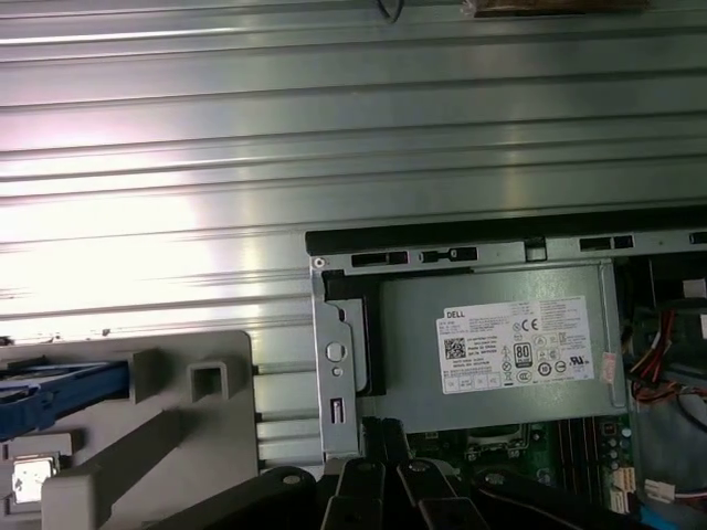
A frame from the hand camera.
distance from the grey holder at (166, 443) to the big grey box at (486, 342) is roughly 26.0 cm
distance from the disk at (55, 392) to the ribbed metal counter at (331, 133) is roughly 27.8 cm
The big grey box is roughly 7.6 cm across.
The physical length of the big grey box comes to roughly 11.9 cm.
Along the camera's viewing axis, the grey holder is 33.4 cm out.
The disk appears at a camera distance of 24.6 cm.
